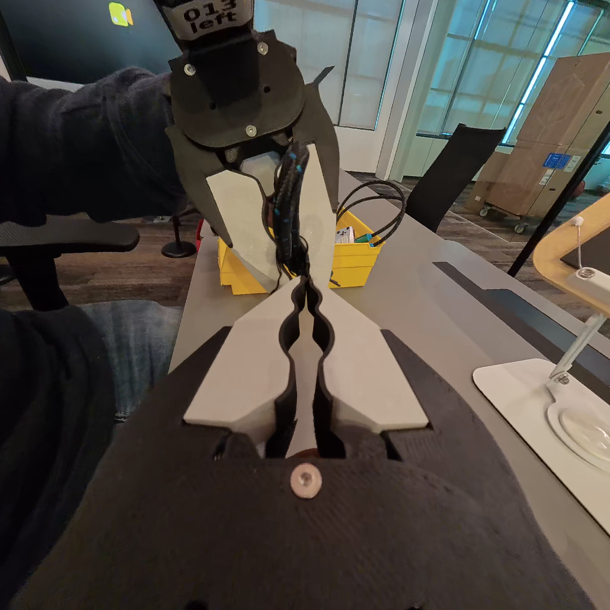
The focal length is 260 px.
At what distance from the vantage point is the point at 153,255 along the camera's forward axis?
188.1 cm

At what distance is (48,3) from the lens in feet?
7.422

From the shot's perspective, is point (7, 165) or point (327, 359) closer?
point (327, 359)

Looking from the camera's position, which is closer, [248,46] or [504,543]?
[504,543]

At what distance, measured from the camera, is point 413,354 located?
3.32 inches

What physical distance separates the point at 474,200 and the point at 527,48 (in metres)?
2.930

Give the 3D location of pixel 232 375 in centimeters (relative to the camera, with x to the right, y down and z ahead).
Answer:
(-2.2, 2.1, 7.6)

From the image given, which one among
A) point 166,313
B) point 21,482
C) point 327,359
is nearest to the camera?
point 327,359

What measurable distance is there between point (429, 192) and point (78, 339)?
1.420m

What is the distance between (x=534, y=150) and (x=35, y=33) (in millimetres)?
5125

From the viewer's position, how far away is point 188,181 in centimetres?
14.4

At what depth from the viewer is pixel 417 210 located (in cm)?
129.7

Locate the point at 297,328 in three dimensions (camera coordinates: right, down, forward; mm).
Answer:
(-3, 10, 109)

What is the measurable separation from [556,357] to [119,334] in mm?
685

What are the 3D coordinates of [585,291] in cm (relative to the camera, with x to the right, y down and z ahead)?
(28.8, -1.4, 26.3)

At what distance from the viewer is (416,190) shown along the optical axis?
55.35 inches

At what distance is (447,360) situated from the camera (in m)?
0.392

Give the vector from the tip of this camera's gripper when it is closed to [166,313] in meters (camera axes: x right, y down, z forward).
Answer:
(-0.236, 0.029, 0.284)

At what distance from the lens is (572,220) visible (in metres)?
0.310

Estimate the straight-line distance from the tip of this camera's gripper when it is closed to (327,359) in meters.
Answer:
0.078

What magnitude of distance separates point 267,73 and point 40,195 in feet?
0.846

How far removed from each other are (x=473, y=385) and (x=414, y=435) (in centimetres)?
37.2

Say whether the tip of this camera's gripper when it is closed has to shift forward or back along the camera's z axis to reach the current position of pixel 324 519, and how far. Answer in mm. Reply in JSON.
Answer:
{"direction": "back", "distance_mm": 108}

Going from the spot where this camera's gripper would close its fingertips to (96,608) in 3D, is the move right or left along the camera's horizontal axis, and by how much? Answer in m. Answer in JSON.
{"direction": "left", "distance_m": 0.030}

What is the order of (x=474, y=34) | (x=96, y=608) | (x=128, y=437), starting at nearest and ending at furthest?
1. (x=96, y=608)
2. (x=128, y=437)
3. (x=474, y=34)

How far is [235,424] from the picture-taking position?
0.063 m

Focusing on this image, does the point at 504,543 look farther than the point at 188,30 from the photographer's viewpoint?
No
